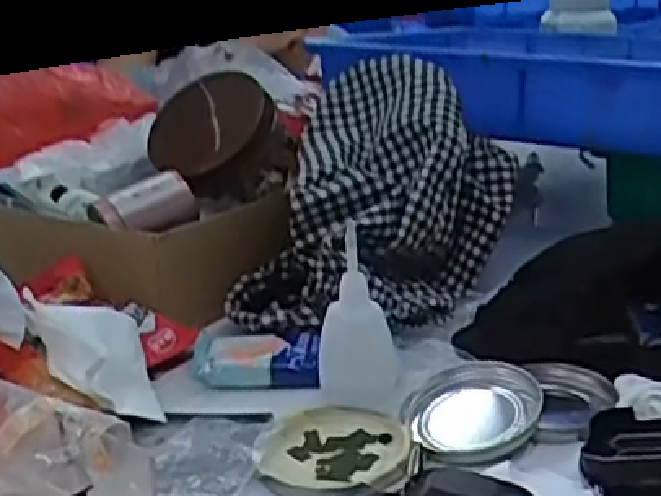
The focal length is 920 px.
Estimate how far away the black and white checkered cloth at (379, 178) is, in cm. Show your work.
Edges: (403, 53), (274, 333)
Physical size ≈ 22.3 cm
Apparent size = √((403 - 274)² + (333 - 53)²) = 308 px
Distance = focal length × physical size / apparent size = 920 × 22.3 / 308 = 66.6 cm
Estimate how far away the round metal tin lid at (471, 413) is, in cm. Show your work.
Edges: (399, 413), (540, 412)
Physical size ≈ 7.9 cm
Apparent size = √((540 - 399)² + (413 - 412)²) = 141 px
Distance = focal length × physical size / apparent size = 920 × 7.9 / 141 = 51.5 cm
